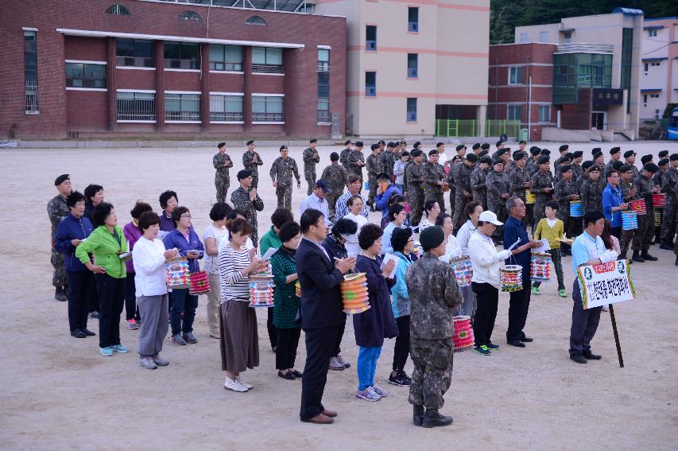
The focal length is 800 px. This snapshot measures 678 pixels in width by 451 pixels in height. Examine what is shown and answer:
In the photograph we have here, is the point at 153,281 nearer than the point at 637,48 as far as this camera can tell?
Yes

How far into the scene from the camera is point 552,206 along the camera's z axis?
39.1 feet

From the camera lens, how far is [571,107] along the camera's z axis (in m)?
69.8

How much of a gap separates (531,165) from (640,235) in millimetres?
3302

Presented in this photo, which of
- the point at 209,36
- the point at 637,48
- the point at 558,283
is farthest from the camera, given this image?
the point at 637,48

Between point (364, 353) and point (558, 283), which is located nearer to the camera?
point (364, 353)

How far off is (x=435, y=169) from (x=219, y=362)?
10205mm

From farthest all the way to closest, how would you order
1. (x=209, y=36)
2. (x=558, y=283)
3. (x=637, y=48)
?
(x=637, y=48)
(x=209, y=36)
(x=558, y=283)

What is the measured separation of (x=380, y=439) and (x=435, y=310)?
1.18 meters

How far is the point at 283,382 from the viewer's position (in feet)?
27.4

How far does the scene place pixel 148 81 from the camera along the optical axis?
52.3 meters

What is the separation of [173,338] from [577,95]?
64291 mm

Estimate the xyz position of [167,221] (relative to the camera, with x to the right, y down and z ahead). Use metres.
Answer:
(-2.21, -0.05, 10.30)

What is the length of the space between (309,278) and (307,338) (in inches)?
21.9

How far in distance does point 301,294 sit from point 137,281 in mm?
2339

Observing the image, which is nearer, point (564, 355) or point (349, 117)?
point (564, 355)

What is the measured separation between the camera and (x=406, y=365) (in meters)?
9.00

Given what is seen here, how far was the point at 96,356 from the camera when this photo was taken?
9.10 m

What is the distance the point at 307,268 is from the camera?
679 cm

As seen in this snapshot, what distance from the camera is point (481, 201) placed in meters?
17.0

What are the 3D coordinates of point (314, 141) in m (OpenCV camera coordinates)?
(-0.71, -2.43, 23.05)

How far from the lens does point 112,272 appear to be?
29.7ft

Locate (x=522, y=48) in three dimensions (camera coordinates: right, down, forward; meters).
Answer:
(15.54, -15.00, 67.69)
